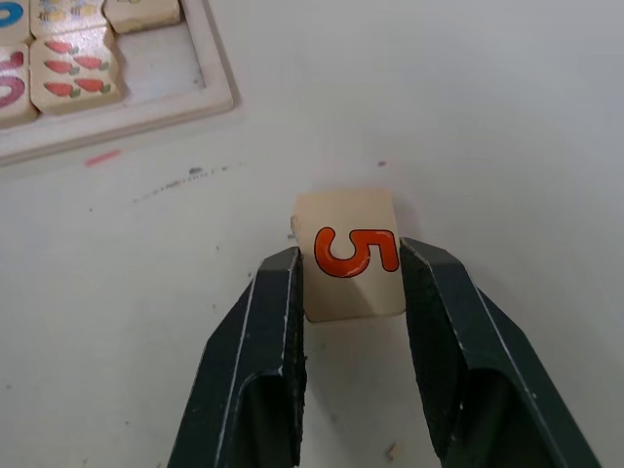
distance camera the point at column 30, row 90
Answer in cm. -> 12.9 cm, roughly.
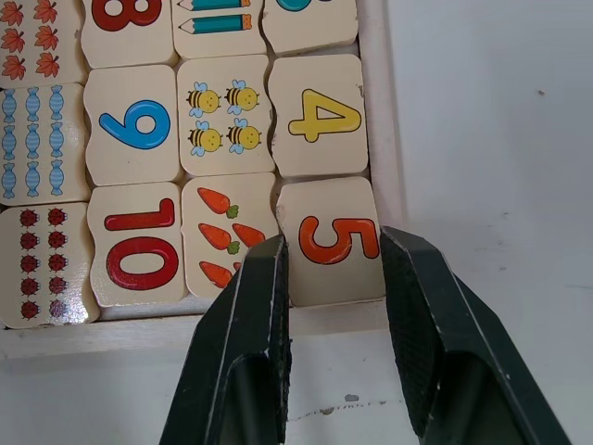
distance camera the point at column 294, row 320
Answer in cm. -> 10.8 cm, roughly.
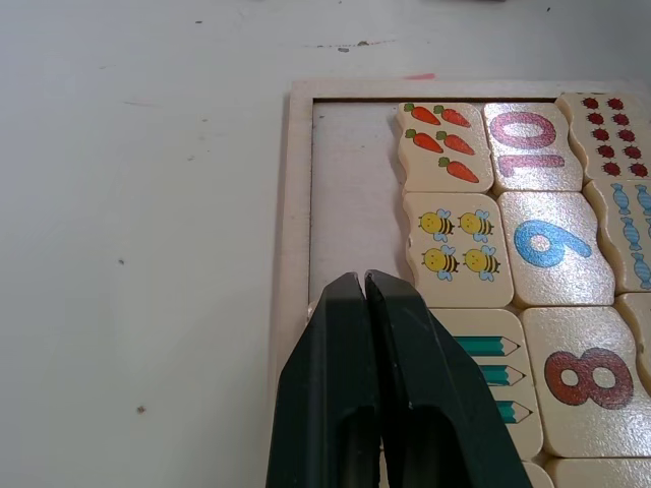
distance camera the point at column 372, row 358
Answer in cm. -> 6.4 cm, roughly.
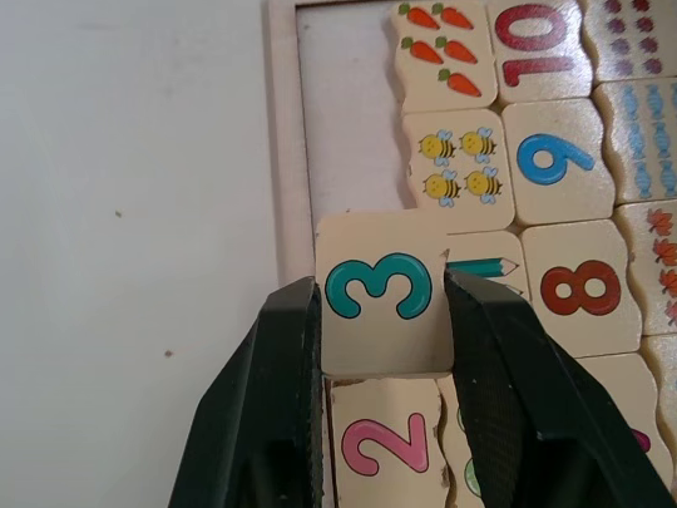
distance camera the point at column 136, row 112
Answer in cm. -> 14.5 cm, roughly.
